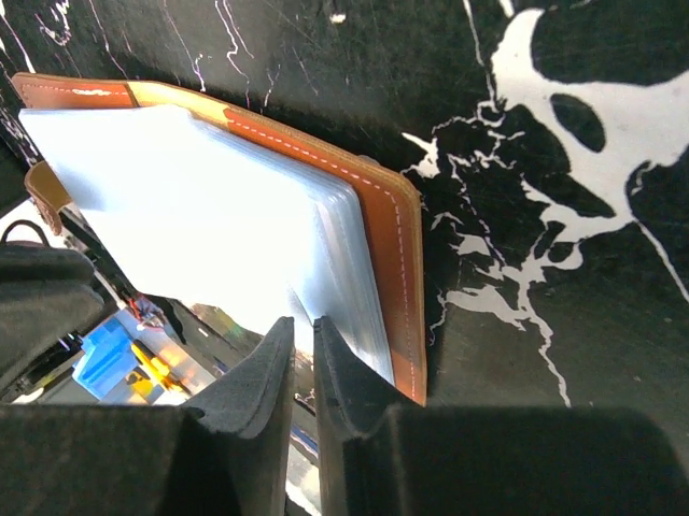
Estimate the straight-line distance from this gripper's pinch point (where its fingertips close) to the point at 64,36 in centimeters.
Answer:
13.2

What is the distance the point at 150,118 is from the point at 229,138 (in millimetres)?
30

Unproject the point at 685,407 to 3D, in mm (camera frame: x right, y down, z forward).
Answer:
(63, 28, 91)

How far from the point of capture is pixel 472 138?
0.081m

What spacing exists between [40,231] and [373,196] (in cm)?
46.9

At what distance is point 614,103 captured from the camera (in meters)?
0.063

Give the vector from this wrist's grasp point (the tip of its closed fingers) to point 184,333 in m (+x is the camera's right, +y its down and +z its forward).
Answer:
(-0.140, 0.052, 0.286)

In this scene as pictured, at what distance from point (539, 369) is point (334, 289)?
5.3 cm

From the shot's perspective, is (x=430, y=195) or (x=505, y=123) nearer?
(x=505, y=123)

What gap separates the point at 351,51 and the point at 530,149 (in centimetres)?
3.6

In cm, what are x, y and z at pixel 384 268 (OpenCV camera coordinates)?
(1.0, 0.2, 11.4)

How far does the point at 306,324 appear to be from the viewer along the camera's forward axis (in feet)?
0.512

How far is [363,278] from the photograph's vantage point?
119 millimetres

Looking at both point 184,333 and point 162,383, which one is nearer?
point 184,333

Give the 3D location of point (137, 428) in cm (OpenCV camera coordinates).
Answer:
(-1.7, 1.4, 3.7)

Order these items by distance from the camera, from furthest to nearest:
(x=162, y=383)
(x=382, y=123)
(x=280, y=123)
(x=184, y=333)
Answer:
(x=162, y=383) > (x=184, y=333) > (x=280, y=123) > (x=382, y=123)

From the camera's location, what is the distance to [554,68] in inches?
2.56

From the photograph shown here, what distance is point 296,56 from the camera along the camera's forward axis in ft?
0.309

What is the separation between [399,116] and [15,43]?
20.5 cm

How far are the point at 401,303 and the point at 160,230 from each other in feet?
0.332

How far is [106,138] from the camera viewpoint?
0.143 meters

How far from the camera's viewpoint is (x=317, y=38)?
87mm

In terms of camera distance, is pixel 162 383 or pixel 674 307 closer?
pixel 674 307

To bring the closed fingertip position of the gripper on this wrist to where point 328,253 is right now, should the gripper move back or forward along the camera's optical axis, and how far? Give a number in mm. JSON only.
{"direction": "back", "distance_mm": 33}

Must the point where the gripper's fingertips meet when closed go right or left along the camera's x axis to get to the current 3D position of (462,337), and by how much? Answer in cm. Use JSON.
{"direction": "right", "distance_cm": 4.4}

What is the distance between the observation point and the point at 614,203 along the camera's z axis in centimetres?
7.3

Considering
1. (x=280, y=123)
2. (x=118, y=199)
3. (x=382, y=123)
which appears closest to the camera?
(x=382, y=123)
